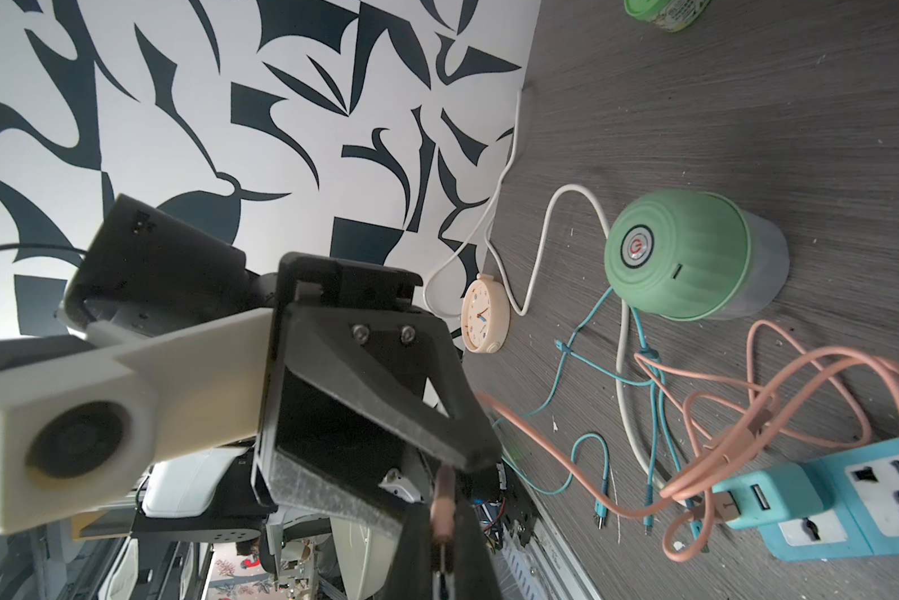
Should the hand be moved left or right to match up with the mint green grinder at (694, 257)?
Pretty sure it's right.
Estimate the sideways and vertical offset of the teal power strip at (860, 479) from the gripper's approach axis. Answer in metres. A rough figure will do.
You'd move 0.22m right and 0.09m down.
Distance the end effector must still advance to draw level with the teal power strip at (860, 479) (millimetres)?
It's 89mm.
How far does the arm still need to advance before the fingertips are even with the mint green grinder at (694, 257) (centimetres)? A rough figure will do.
17cm in the pointing direction.
